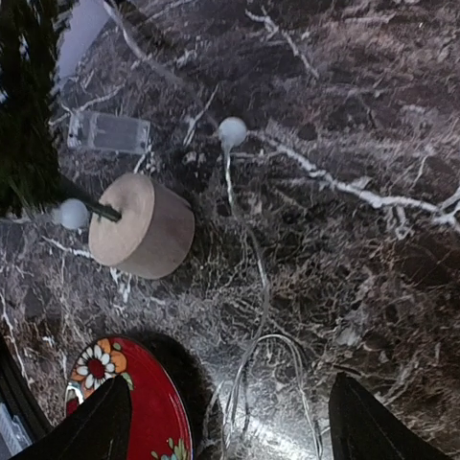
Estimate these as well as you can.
The fingertips would draw level with the white ball at <72, 210> after a forward move of 8.0 cm.
In the plane perpendicular to the gripper's axis, the tool must move to align with the white ball at <72, 210> by 7.9 cm left and 3.1 cm up.
